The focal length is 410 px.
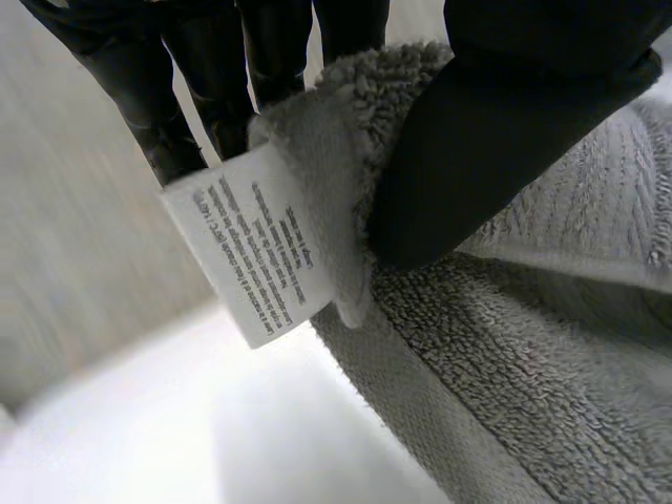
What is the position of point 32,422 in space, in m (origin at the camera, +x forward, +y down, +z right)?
(0.476, 0.195, -0.356)

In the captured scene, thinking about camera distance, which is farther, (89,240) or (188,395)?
(89,240)

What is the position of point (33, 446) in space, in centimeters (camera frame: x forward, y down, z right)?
(42.4, 19.9, -31.6)

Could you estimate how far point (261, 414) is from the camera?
0.320 metres

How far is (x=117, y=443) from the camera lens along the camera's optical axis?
1.198 feet

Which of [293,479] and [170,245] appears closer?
[293,479]

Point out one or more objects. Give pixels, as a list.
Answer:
- white care label (256, 252)

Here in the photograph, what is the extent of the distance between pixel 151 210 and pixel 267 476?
38.9cm

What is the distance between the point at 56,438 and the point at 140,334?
16.4 centimetres

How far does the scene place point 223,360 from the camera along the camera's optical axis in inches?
16.66

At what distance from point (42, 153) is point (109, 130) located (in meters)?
0.078

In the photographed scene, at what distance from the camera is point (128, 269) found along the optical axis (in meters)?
0.539

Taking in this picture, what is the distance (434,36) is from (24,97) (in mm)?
541

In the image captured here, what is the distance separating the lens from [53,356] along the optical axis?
52.7 cm

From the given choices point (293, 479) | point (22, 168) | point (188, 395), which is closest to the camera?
point (293, 479)

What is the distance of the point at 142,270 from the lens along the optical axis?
54.5 centimetres

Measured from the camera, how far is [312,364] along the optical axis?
35.2cm

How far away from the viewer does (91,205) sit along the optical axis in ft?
1.661
